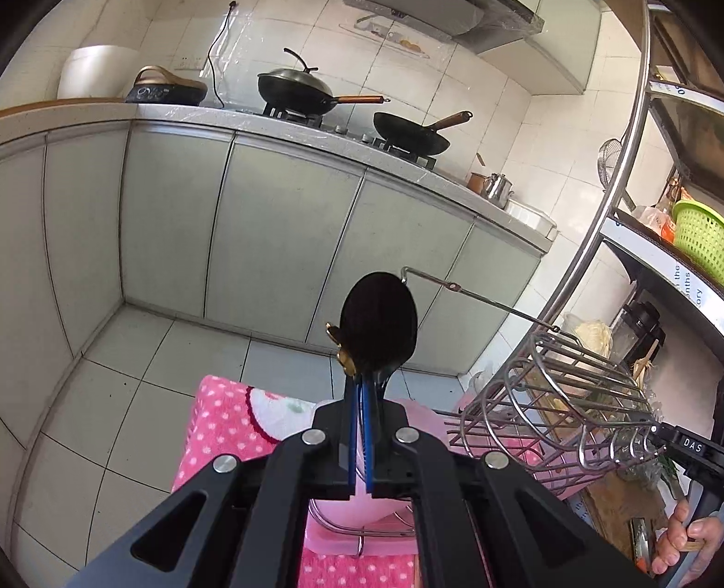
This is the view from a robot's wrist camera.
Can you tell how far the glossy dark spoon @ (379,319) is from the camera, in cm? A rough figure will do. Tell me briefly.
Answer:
Roughly 11 centimeters from the viewpoint.
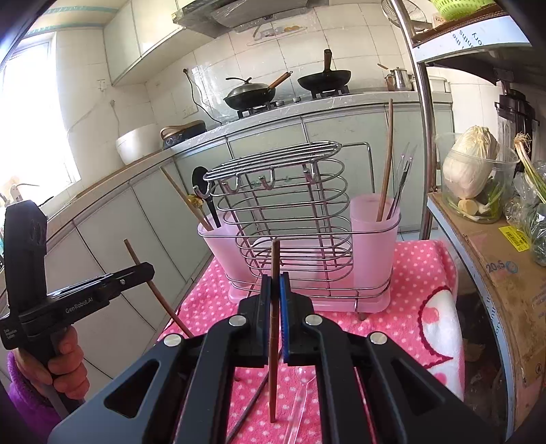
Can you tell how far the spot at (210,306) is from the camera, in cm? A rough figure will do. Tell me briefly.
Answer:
Roughly 38 centimeters from the viewpoint.
